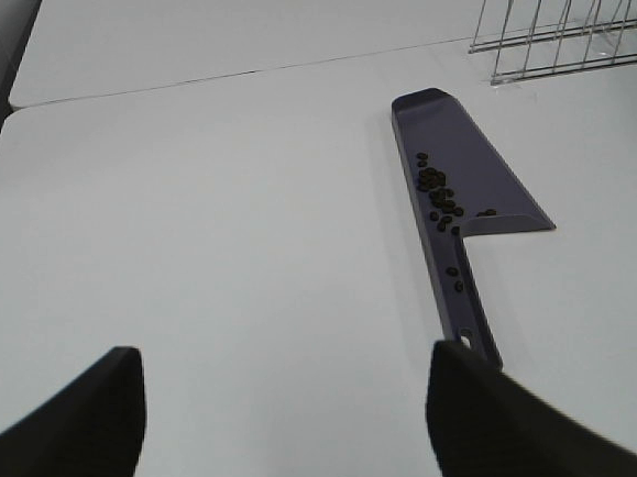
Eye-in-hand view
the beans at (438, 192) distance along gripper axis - 36.3 cm
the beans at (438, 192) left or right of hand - right
